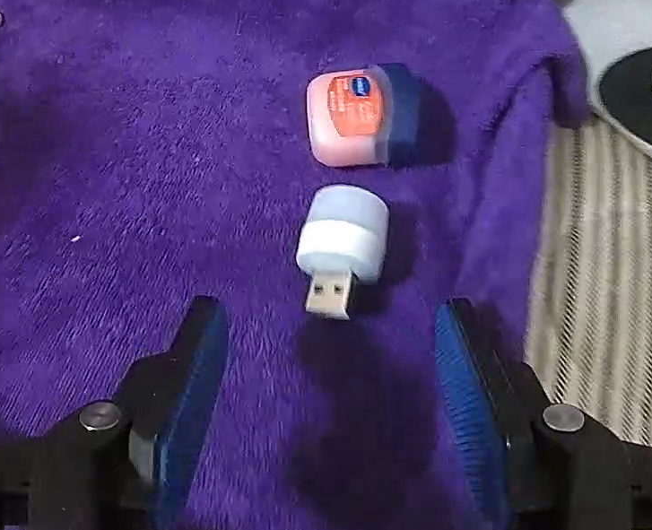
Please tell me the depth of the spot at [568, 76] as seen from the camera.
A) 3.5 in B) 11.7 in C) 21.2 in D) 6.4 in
D) 6.4 in
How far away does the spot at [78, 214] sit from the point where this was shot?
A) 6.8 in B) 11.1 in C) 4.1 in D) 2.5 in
A) 6.8 in
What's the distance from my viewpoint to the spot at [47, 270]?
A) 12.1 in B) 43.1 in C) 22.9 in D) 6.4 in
D) 6.4 in
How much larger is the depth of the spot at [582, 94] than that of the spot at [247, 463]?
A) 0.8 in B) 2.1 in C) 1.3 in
C) 1.3 in
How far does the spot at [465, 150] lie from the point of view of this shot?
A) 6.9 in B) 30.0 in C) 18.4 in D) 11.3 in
A) 6.9 in
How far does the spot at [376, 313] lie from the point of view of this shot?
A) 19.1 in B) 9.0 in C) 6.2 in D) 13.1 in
C) 6.2 in
